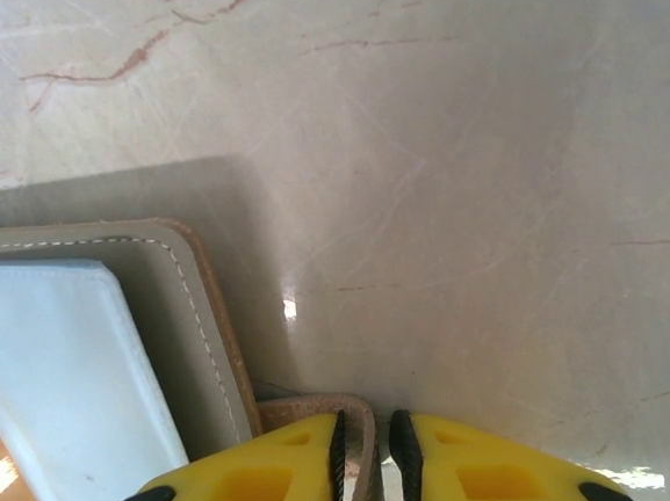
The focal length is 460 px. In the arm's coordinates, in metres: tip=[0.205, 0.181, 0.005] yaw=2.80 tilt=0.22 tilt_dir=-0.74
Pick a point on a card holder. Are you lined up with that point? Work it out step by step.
Card holder: pixel (175, 321)
Spot straight below the gripper: (373, 436)
Offset right in the image ≈ -0.033 m
Offset up in the image ≈ 0.029 m
Image right, in the arm's axes = (cos(yaw), sin(yaw)) = (cos(2.80), sin(2.80)) = (-0.942, 0.335)
Image up, in the arm's axes = (-sin(yaw), cos(yaw)) = (-0.335, -0.942)
Move = offset right × image right + offset up × image up = -0.033 × (-0.942, 0.335) + 0.029 × (-0.335, -0.942) = (0.021, -0.038) m
New position = tip + move = (0.205, 0.181) + (0.021, -0.038) = (0.226, 0.143) m
Distance to move = √(0.021² + (-0.038)²) = 0.043 m
Lined up (within 0.02 m)? 0.043 ≥ 0.02, so no
